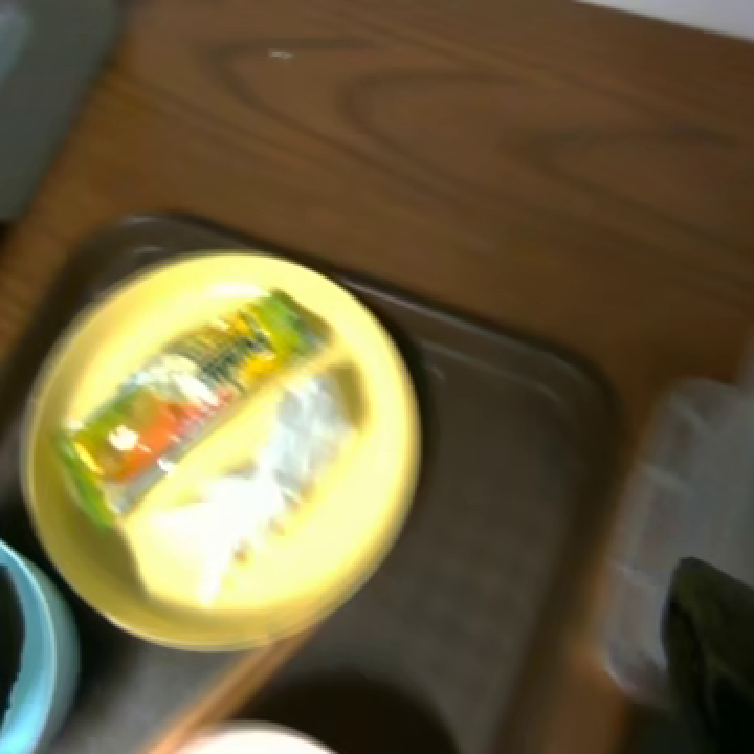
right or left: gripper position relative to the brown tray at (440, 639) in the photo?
left
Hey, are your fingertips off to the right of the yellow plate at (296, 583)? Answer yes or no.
Yes.
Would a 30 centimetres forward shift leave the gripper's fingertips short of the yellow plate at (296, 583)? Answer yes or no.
No.
